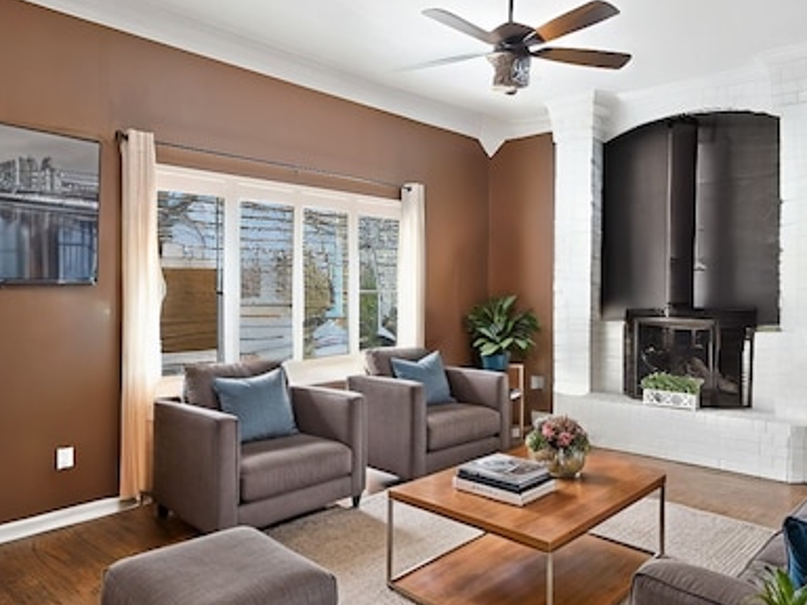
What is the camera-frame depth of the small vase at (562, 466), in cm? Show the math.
Opposite edges: (531, 455), (587, 459)
Real size across the view ~ 26.5 cm
Apparent size = sqrt((587 - 531)**2 + (459 - 455)**2) = 56 px
Focal length ~ 640 px
Depth = focal length * real size / apparent size = 640 * 26.5 / 56 = 302.9 cm
